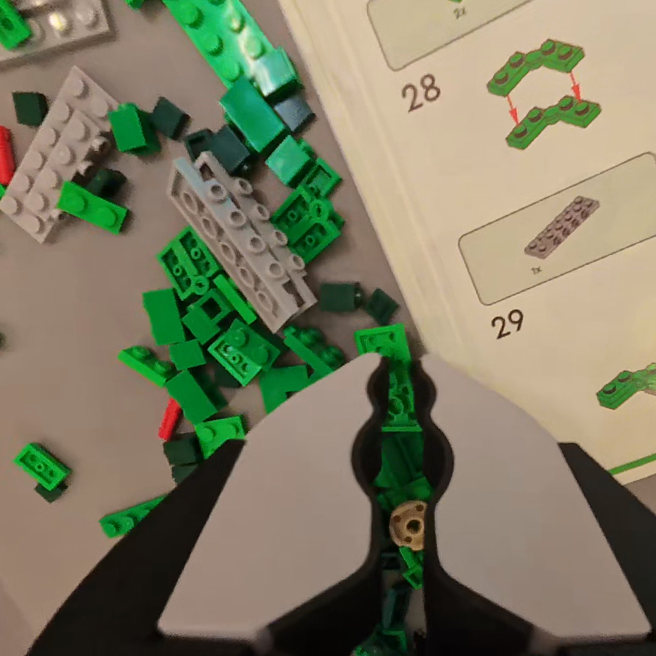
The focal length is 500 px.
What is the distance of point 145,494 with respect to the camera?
0.180m

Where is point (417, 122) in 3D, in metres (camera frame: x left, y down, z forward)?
(-0.026, -0.053, 0.139)

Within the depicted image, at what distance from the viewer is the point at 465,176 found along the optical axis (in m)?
0.137

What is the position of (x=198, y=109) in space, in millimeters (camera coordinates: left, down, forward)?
(33, -58, 155)

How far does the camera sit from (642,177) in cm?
12.5

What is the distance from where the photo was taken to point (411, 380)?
142mm

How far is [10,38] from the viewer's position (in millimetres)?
155

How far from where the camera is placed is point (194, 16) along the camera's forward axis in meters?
0.146

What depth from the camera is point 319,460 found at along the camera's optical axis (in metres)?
0.090

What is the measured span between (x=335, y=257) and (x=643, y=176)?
86 millimetres

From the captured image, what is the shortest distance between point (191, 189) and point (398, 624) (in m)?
0.152

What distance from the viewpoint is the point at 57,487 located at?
0.605ft

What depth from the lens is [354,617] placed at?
0.066m

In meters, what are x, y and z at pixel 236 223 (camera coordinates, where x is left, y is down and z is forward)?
(0.022, -0.026, 0.140)
